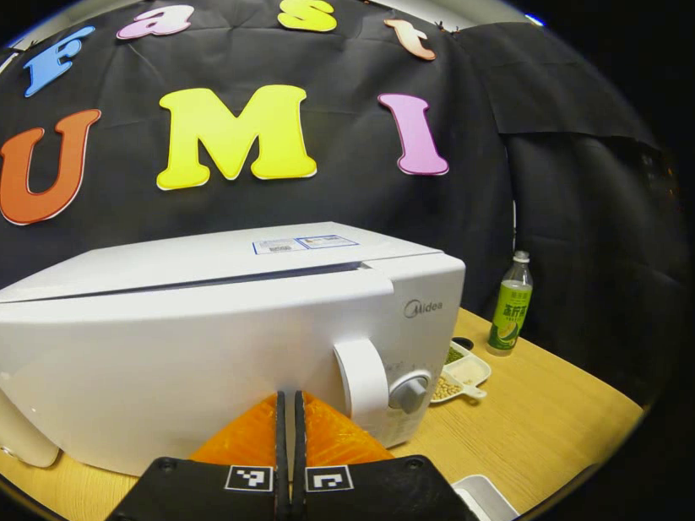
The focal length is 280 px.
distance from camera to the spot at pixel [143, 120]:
36.8 cm
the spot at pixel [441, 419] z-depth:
27.2 cm
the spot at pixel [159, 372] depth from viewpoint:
10.2 cm
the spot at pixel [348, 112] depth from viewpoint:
57.0 cm
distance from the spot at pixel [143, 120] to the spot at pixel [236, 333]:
57.9 cm
